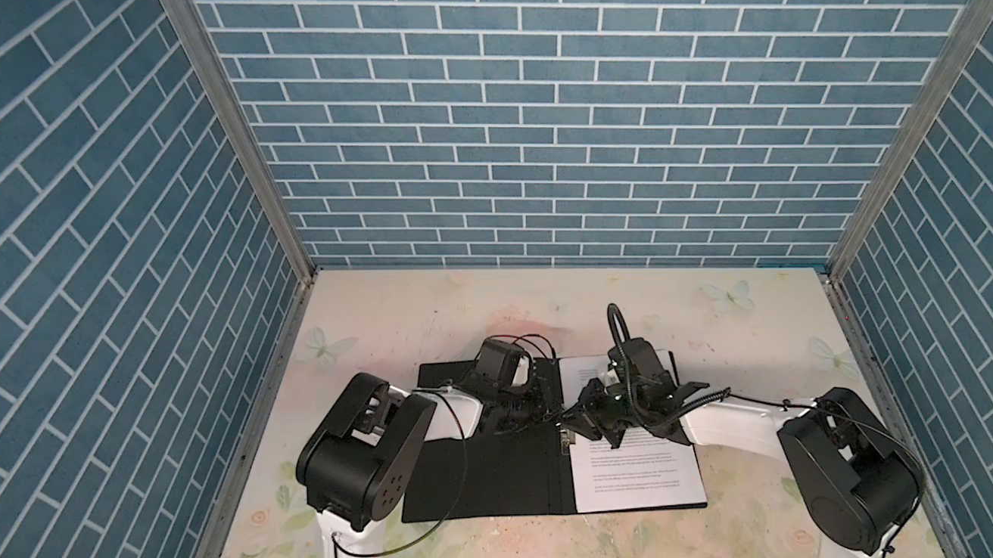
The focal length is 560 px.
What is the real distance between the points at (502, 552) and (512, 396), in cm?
23.7
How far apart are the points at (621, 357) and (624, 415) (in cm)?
10.3
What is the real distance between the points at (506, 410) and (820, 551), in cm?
46.2
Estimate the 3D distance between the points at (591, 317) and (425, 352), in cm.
34.5
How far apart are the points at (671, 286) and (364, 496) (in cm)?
87.2
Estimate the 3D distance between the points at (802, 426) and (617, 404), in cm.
33.2
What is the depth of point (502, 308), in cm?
117.4
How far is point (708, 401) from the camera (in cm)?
66.6
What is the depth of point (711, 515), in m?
0.893
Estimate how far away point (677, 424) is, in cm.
71.2
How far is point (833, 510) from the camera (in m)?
0.512
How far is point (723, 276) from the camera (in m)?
1.248
